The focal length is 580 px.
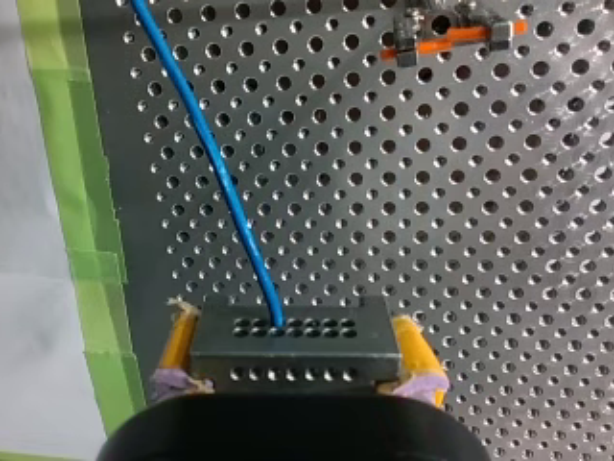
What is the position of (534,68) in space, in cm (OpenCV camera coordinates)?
(12.3, -8.8, 32.2)

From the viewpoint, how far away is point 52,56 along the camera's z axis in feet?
1.157

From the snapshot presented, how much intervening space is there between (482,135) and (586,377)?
0.188 m

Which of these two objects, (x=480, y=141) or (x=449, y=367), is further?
(x=449, y=367)

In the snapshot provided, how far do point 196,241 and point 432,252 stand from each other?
0.520 ft

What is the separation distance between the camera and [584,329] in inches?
15.03

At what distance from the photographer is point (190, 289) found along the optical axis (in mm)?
415

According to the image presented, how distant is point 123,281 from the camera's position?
0.418 meters

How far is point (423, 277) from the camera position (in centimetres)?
38.2

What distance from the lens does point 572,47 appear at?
0.312 metres

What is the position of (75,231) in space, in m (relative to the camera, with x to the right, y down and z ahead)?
(-0.164, 0.001, 0.405)

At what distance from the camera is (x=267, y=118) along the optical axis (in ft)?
1.150

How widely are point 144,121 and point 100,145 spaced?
0.036 metres

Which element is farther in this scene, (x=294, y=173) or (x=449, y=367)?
(x=449, y=367)

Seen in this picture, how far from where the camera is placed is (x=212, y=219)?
0.386 meters

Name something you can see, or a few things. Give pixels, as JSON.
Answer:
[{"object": "orange clip", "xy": [449, 35]}, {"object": "black connector", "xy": [296, 354]}]

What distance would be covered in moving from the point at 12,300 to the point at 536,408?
402 millimetres
